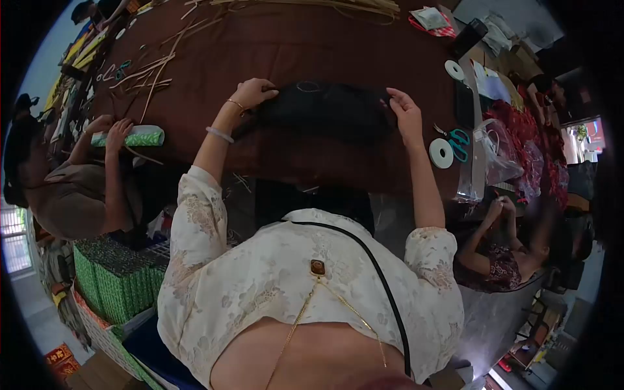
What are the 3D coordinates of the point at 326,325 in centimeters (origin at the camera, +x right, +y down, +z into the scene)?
(2.0, 12.0, 16.1)

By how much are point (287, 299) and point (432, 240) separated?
289 mm

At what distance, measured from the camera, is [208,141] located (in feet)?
1.11

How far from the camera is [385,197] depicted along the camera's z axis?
122.1cm

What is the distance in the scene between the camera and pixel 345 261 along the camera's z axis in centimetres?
24.9

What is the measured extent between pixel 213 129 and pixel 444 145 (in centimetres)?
57.4

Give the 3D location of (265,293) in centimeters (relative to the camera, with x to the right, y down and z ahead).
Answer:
(-4.2, 9.8, 18.7)

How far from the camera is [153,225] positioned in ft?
2.48

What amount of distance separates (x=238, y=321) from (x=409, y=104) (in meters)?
0.46

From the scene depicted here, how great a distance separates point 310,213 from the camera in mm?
405

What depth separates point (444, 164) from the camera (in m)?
0.45

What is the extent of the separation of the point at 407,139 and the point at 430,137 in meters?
0.17

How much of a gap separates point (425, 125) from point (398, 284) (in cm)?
45.8

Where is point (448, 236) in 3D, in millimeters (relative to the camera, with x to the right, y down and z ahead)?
(293, 79, 328)

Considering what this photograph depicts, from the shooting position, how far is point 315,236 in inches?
11.32

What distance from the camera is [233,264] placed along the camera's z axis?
0.716 feet

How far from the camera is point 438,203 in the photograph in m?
0.36

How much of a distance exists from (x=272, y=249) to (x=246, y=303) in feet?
0.27
